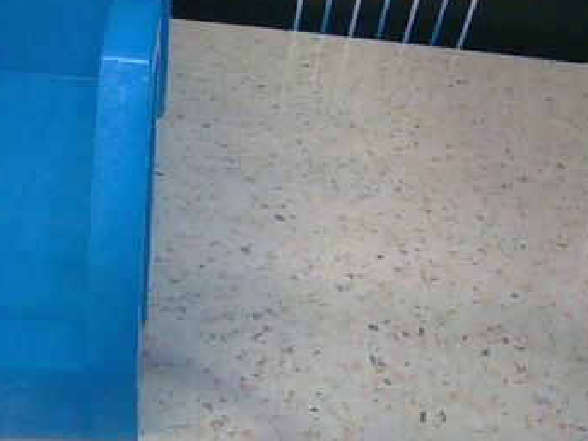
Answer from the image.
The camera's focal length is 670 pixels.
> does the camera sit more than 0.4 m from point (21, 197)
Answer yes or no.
no
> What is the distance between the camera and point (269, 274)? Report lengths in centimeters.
around 25.6 cm
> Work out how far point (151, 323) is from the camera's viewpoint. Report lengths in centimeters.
around 22.7 cm
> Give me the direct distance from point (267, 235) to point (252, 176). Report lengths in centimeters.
around 3.9 cm
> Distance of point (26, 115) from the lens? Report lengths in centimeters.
around 30.5 cm
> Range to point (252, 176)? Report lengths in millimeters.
around 303 mm
